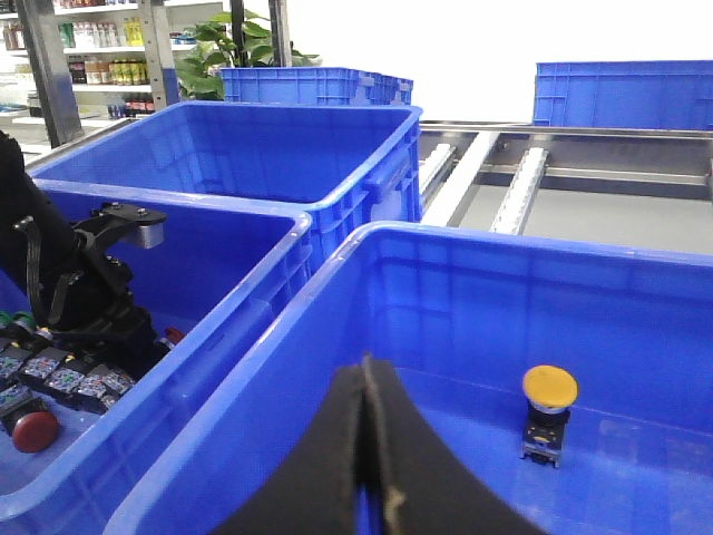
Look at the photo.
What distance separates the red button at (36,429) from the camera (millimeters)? The depth is 500 mm.
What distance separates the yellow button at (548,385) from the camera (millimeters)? The depth is 404 mm.
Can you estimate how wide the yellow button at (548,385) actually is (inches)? About 1.5 in, judging by the image.
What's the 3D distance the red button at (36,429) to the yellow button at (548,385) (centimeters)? Straight line: 44.4 cm.
